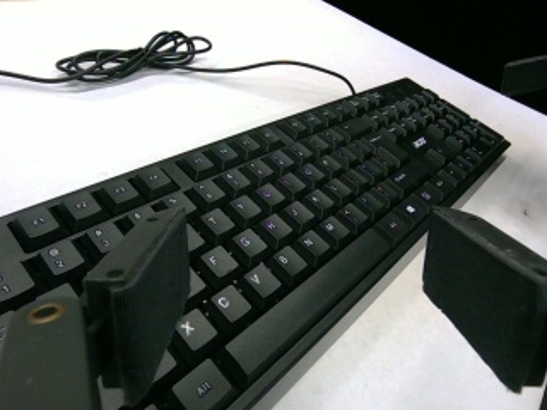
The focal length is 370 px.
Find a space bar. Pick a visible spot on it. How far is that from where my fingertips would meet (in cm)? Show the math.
Where the fingertips would meet: at (310, 229), depth ≈ 11.4 cm
Space bar: at (272, 333), depth ≈ 15.5 cm
Forward = object depth - fingertip depth = 15.5 - 11.4 = 4.1 cm
Right of the fingertips ≈ -1.2 cm
Down from the fingertips ≈ 4.6 cm
Distance = √(forward² + right² + down²) = √(4.1² + (-1.2)² + 4.6²) = 6.3 cm
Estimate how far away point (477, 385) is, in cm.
18.1
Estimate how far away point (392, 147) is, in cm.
28.4
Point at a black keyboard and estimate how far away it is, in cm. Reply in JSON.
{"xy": [306, 195], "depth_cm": 21.8}
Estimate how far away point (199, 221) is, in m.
0.18
